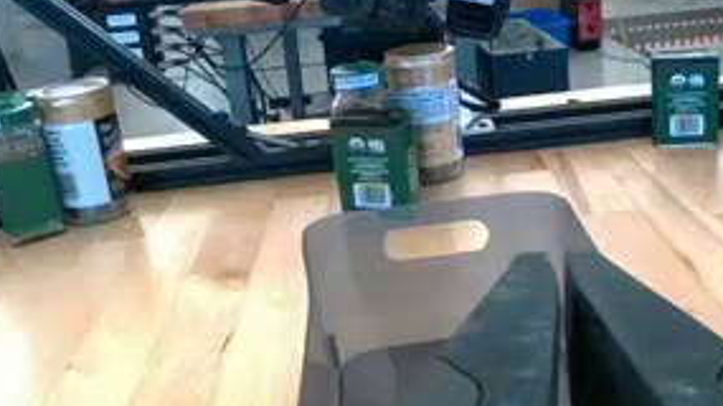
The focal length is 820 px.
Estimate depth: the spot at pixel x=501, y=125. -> 78.2 cm
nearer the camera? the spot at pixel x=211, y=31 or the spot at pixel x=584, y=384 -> the spot at pixel x=584, y=384
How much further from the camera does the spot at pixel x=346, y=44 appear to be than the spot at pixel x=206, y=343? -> 20.6 cm
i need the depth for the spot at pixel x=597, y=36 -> 460.7 cm
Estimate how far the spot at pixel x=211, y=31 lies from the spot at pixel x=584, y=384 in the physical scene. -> 205.0 cm
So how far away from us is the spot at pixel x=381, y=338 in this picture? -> 44.1 cm
